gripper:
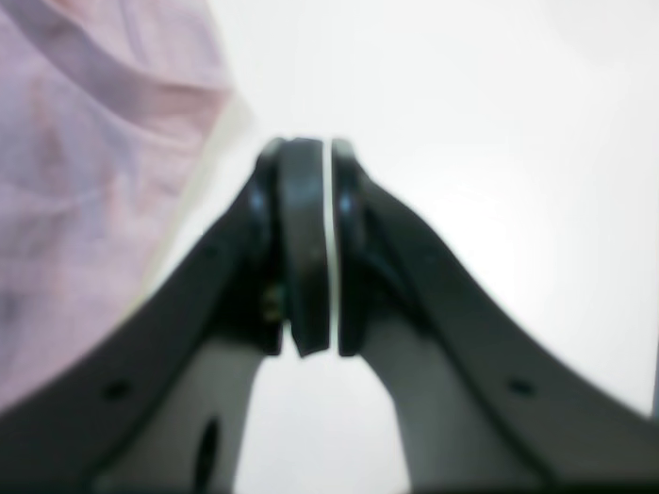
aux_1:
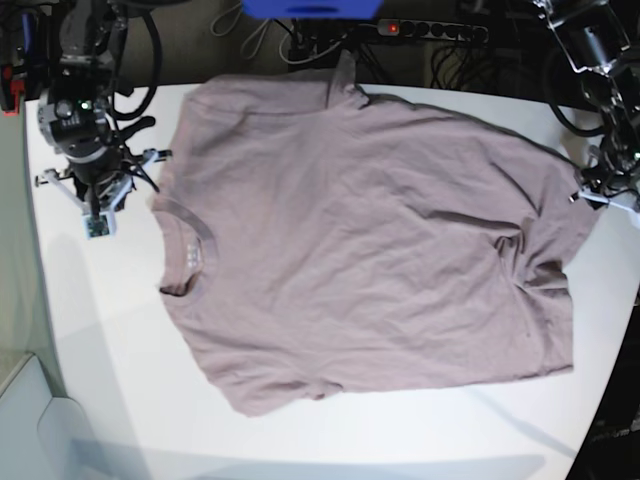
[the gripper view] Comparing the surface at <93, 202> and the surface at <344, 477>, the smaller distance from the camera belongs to the surface at <93, 202>.
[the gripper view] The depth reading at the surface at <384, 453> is 212 mm.
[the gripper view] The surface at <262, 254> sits 95 mm from the camera.
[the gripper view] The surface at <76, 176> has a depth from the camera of 177 mm.
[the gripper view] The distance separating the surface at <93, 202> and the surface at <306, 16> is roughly 105 mm.
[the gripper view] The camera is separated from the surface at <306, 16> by 193 mm.
